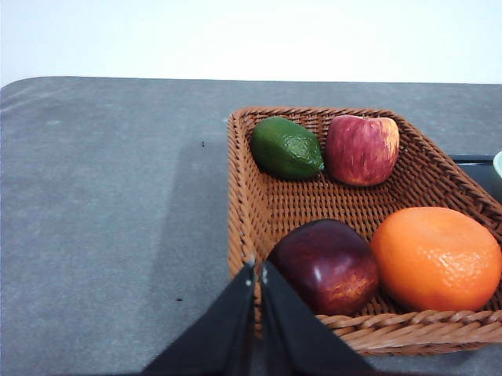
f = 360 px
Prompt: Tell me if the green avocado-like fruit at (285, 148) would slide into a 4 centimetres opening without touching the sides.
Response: No

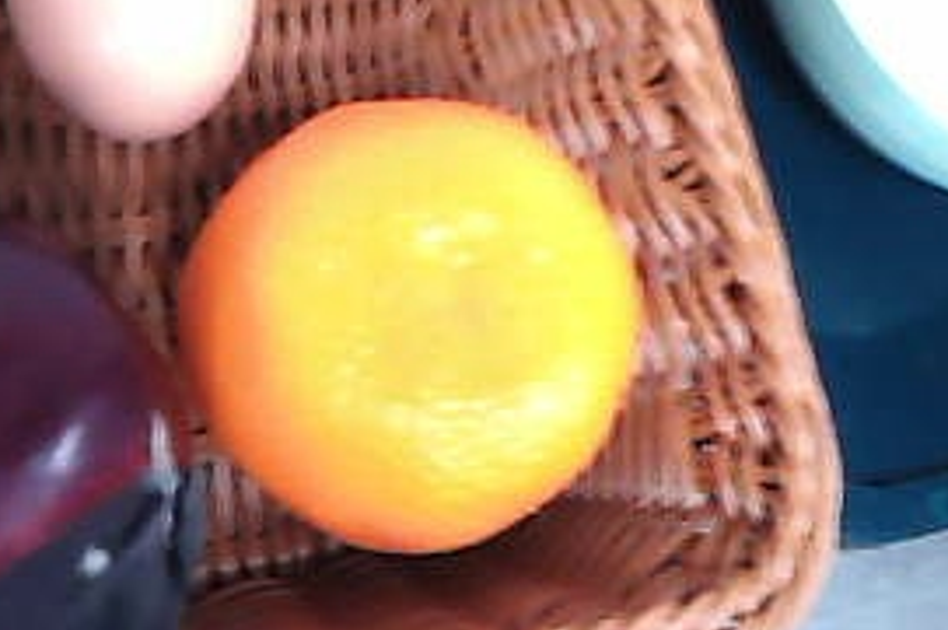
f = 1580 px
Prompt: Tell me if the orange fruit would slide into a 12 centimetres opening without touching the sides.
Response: Yes

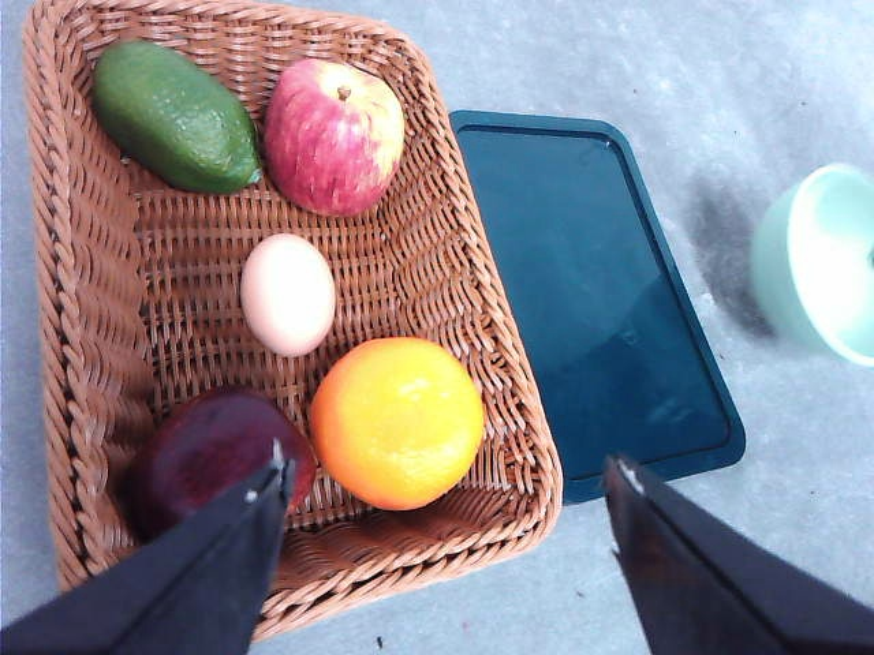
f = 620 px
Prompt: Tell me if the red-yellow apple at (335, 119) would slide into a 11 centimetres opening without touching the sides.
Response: Yes

